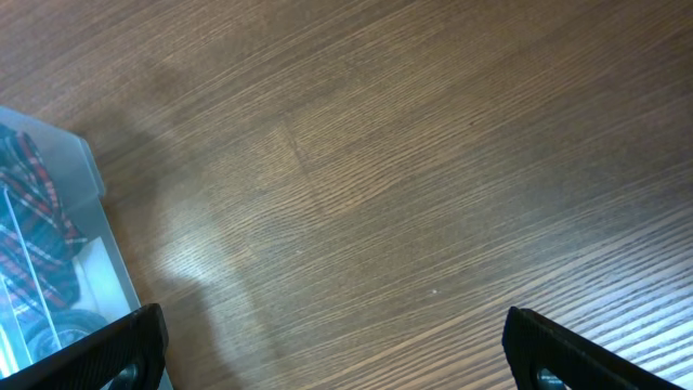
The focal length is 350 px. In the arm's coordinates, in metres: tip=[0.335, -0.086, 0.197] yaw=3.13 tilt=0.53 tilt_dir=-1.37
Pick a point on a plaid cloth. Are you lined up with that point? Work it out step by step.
Plaid cloth: pixel (54, 238)
Going straight down, the gripper lands at: (374, 255)
Error right in the picture ~ -0.249 m
Error up in the picture ~ 0.013 m
Picture right, in the arm's axes = (cos(yaw), sin(yaw)) = (cos(3.13), sin(3.13)) = (-1.000, 0.012)
Picture up, in the arm's axes = (-sin(yaw), cos(yaw)) = (-0.012, -1.000)
Move = error right * picture right + error up * picture up = -0.249 * (-1.000, 0.012) + 0.013 * (-0.012, -1.000) = (0.249, -0.016) m
Target = tip + move = (0.335, -0.086) + (0.249, -0.016) = (0.584, -0.102) m
Length of the move = sqrt(0.249**2 + (-0.016)**2) = 0.250 m
Lined up (within 0.02 m)? 0.250 >= 0.02, so no
